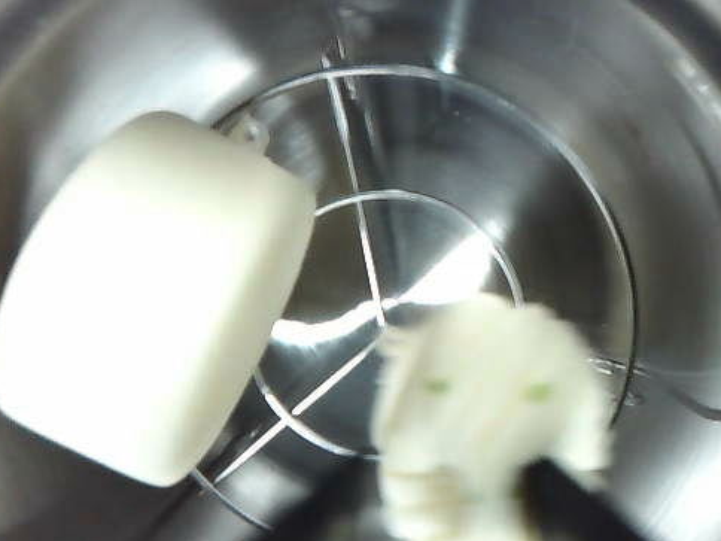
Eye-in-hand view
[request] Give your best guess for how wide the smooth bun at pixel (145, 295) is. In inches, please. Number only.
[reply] 1.6
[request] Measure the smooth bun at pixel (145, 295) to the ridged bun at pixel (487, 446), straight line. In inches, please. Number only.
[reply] 2.3
